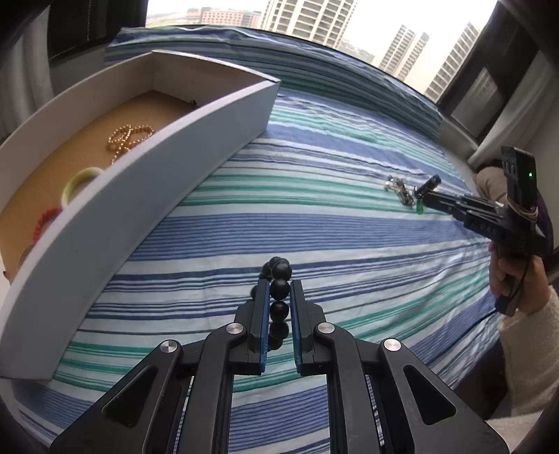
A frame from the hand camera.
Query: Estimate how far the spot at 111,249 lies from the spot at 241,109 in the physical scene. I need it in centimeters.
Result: Roughly 21.3 cm in a straight line.
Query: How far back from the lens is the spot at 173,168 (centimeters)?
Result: Around 18.7 cm.
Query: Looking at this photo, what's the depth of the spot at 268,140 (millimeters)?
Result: It's 338 mm away.
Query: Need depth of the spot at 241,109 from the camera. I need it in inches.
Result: The spot at 241,109 sits about 9.2 in away.
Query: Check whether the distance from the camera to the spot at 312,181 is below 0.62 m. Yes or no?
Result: Yes
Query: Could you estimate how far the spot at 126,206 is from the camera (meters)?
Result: Looks like 0.150 m.
